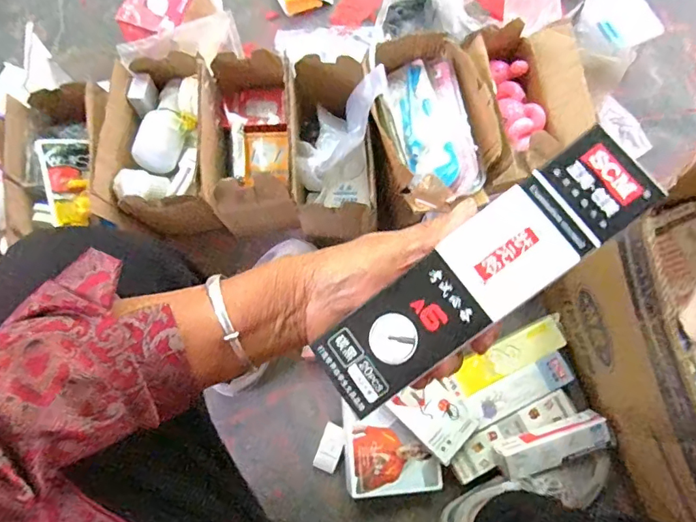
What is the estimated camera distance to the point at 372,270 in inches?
10.39

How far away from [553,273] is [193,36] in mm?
775

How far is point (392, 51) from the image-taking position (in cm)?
66.4

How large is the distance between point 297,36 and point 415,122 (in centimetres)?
36.5

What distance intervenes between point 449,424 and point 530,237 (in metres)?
0.47

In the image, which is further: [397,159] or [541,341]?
[541,341]

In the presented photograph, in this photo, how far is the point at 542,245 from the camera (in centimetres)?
23.3

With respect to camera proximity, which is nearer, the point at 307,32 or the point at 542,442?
the point at 542,442

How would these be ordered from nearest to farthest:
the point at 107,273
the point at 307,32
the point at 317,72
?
the point at 107,273
the point at 317,72
the point at 307,32

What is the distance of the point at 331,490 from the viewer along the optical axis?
686 mm

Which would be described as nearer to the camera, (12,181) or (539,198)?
(539,198)

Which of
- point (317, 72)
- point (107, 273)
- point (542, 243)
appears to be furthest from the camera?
point (317, 72)

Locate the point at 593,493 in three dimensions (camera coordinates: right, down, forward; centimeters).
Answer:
(32.8, 31.1, 65.8)

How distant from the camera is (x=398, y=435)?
0.66m

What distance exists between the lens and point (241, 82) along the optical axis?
2.253ft

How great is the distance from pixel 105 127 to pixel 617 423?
0.75 m

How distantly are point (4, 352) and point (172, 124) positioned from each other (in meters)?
0.47

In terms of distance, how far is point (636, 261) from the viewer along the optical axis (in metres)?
0.50

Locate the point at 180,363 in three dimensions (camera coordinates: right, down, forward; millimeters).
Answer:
(-92, 56, 268)

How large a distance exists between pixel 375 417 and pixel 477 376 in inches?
6.13

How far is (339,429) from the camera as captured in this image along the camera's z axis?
701 millimetres

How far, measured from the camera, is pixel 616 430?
62.0 cm

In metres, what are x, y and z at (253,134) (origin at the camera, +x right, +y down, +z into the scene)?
(-0.135, -0.181, 0.700)
